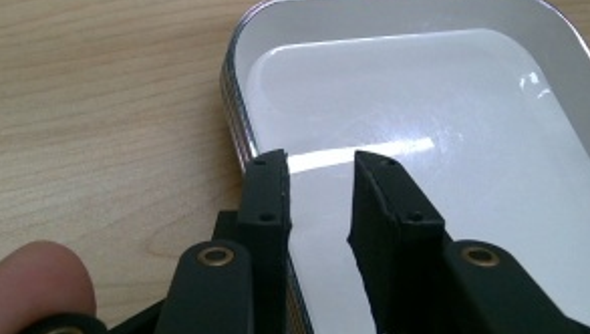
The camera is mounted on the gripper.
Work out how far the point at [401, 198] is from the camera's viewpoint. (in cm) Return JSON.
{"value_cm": 8.0}
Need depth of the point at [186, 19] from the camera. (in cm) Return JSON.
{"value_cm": 16.6}
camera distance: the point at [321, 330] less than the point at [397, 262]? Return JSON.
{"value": false}
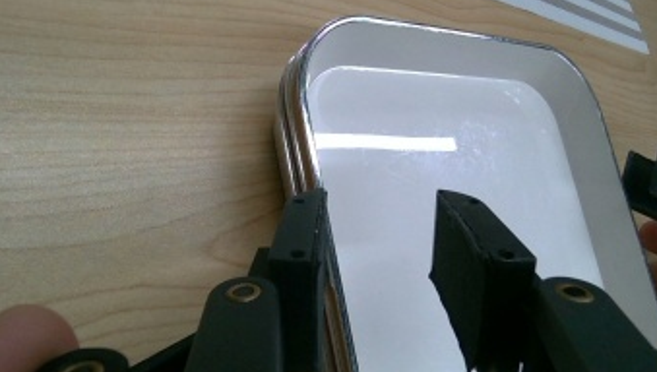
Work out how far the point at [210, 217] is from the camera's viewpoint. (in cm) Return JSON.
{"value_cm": 12.6}
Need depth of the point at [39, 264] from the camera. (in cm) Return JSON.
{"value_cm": 10.1}
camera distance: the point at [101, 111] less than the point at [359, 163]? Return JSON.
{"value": true}
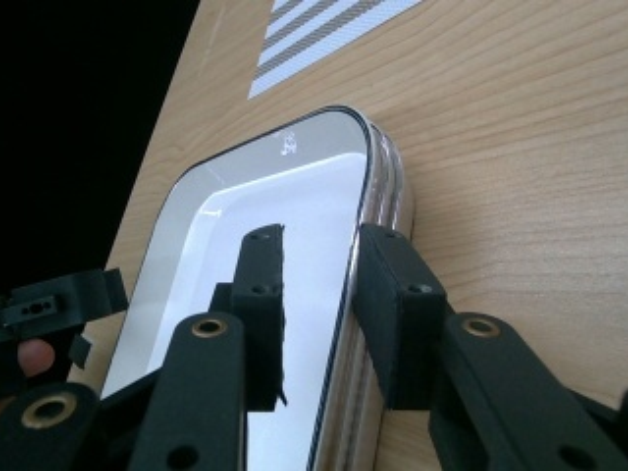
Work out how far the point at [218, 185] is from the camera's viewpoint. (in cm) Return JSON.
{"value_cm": 22.0}
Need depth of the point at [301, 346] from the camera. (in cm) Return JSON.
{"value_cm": 14.6}
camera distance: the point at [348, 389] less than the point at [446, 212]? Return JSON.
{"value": true}
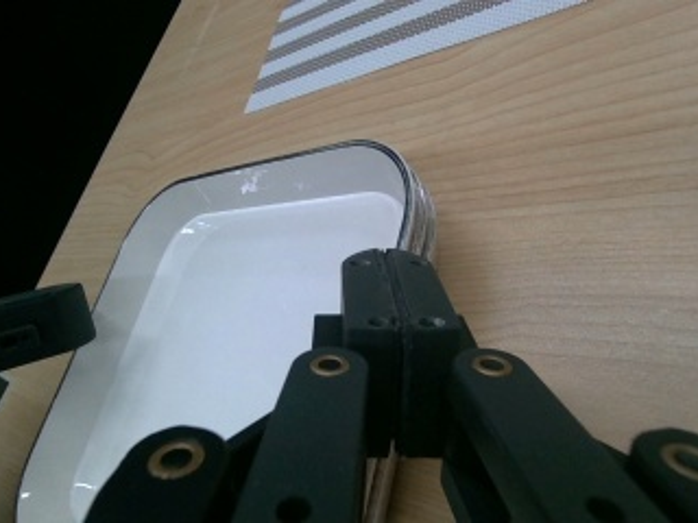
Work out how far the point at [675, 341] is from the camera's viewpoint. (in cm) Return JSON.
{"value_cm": 10.7}
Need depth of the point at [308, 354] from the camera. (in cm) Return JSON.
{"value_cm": 7.2}
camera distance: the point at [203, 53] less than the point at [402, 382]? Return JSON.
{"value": false}
